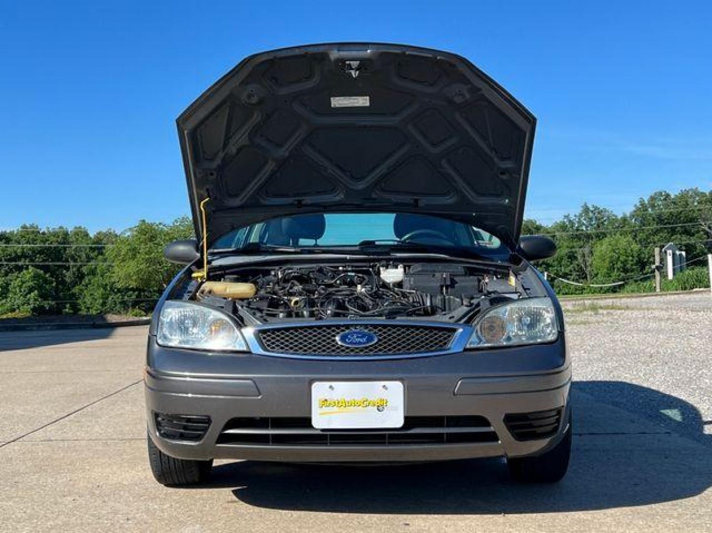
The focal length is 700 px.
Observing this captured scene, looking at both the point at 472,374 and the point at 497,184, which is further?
the point at 497,184

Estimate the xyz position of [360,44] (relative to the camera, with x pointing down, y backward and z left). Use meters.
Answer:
(-1.26, -3.98, -0.03)

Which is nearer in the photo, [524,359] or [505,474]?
[524,359]

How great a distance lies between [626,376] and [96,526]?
5.84 metres

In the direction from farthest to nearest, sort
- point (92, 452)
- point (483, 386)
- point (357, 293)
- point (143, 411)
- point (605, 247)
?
point (605, 247) → point (143, 411) → point (92, 452) → point (357, 293) → point (483, 386)

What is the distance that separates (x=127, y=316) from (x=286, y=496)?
98.6 ft

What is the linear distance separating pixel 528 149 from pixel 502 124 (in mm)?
220

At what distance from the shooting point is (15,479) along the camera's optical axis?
3781mm

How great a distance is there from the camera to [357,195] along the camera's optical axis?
183 inches

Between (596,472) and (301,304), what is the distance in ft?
5.99

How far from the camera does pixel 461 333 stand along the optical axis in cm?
306

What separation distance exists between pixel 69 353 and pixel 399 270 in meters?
9.64

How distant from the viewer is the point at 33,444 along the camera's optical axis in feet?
15.3

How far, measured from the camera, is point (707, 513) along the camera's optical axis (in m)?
3.07

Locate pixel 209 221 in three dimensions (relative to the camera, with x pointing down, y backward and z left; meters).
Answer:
(-0.28, -4.41, 0.92)

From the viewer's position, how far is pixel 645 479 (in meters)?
3.61

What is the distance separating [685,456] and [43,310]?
61.0 metres

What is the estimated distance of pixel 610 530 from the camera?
2.86 meters

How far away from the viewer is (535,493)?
3381 mm

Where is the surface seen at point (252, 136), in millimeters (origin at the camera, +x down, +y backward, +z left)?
(-802, -4355, 638)

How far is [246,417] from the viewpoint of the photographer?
116 inches

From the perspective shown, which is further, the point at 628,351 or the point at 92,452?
the point at 628,351

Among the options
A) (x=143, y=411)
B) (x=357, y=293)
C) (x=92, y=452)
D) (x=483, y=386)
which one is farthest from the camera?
(x=143, y=411)
